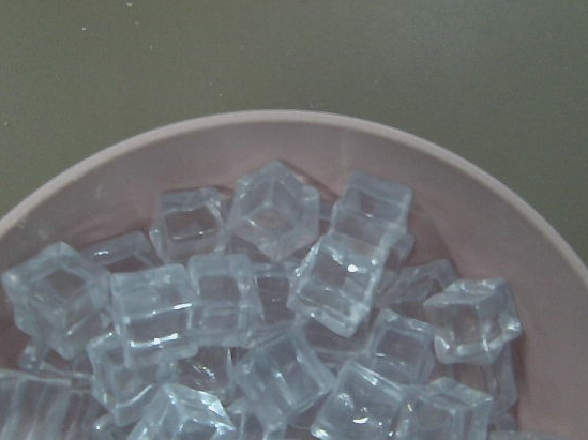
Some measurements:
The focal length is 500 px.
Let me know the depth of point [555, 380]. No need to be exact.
17 centimeters
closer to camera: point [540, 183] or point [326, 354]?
Point [326, 354]
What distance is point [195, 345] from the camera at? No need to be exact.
16 centimeters
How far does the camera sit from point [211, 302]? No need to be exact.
16 centimeters
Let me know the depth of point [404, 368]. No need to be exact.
17 centimeters
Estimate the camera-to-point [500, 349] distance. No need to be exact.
17 centimeters
